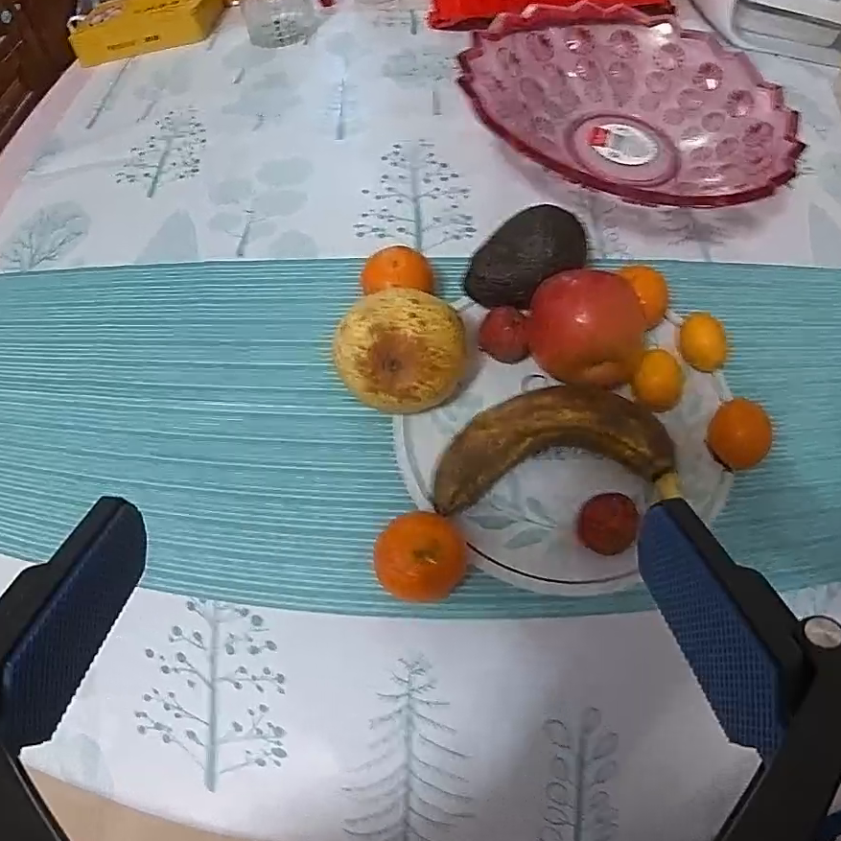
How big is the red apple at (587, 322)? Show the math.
Physical size ~ 6.0 cm
Opposite edges: (581, 383), (593, 270)
Apparent size = sqrt((593 - 581)**2 + (383 - 270)**2) = 114 px
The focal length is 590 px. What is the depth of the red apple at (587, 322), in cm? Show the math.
Depth = focal length * physical size / apparent size = 590 * 6.0 / 114 = 31.1 cm
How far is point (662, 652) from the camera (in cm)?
24.2
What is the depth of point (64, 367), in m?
0.372
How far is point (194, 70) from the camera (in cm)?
57.0
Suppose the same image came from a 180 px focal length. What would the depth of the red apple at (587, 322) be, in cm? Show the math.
Depth = focal length * physical size / apparent size = 180 * 6.0 / 114 = 9.5 cm
